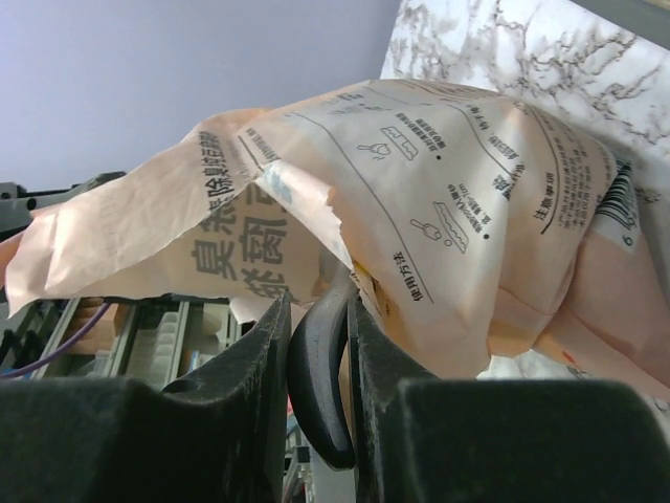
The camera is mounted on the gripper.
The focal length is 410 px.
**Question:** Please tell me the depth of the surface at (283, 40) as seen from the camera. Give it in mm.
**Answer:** Somewhere near 568 millimeters.

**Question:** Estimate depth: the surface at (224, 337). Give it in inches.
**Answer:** It's roughly 98 inches from the lens.

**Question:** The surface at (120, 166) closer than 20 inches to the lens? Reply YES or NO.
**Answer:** NO

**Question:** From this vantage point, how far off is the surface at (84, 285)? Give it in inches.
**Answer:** Its depth is about 6 inches.

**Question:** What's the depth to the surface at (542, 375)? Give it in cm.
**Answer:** Estimated at 24 centimeters.

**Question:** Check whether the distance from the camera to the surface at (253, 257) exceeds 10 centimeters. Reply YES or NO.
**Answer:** YES

